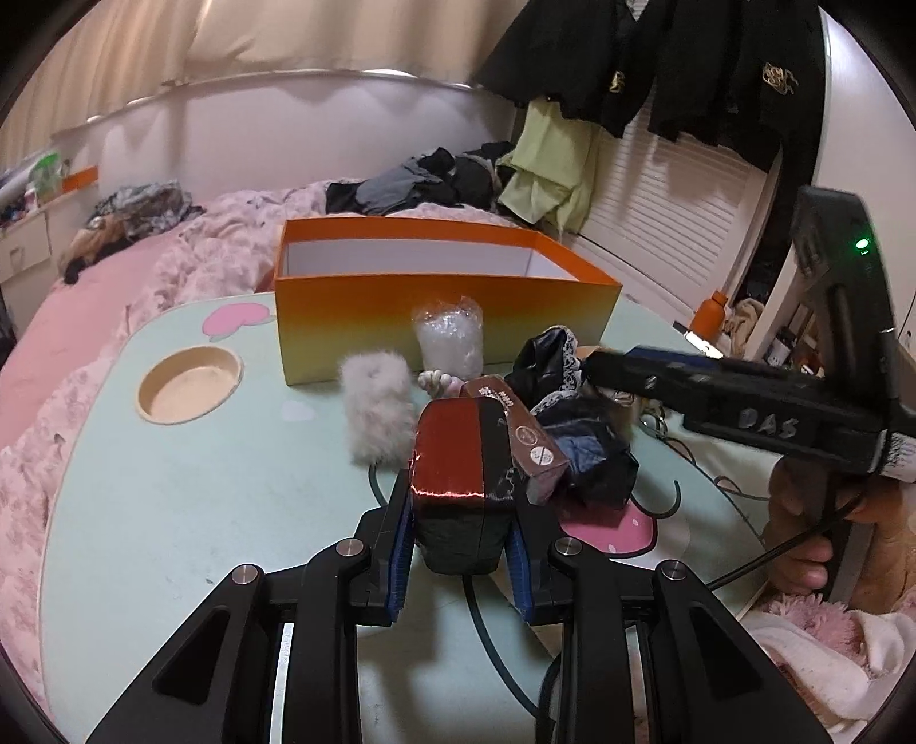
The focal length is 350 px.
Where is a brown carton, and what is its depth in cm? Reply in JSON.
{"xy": [524, 435], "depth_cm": 13.6}
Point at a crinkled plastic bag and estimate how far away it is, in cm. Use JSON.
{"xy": [450, 338], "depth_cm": 17.9}
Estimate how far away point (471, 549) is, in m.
0.098
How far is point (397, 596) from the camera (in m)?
0.068
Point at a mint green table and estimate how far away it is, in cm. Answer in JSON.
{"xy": [172, 487], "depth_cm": 12.3}
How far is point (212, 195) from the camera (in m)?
0.982
